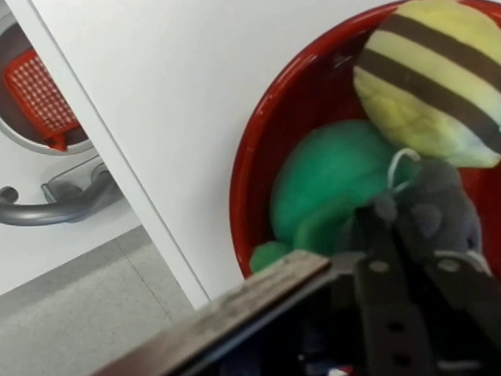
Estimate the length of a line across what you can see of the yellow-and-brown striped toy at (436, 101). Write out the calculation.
Physical span ~ 4.9 cm
Edges: (415, 151), (476, 9)
Span in pixels = sqrt((476 - 415)**2 + (151 - 9)**2) = 155 px
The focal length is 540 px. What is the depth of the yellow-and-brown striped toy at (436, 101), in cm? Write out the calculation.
Distance = focal length * physical span / span in pixels = 540 * 4.9 / 155 = 17.1 cm
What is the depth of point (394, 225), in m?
0.154
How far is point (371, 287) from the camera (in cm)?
11.8
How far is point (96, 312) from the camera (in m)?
1.183
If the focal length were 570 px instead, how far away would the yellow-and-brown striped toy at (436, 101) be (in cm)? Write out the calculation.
Distance = focal length * physical span / span in pixels = 570 * 4.9 / 155 = 18.0 cm
